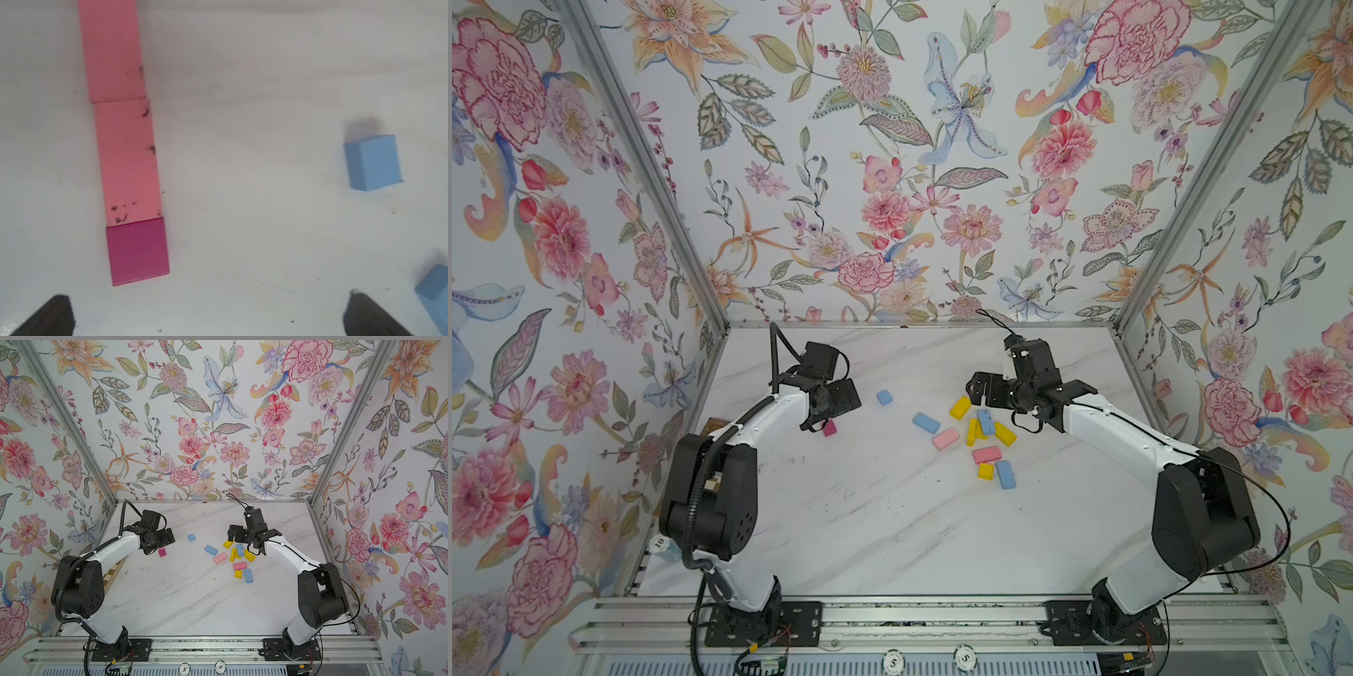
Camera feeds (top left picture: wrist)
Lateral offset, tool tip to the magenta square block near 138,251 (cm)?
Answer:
3.8cm left
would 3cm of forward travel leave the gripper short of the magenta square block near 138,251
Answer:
yep
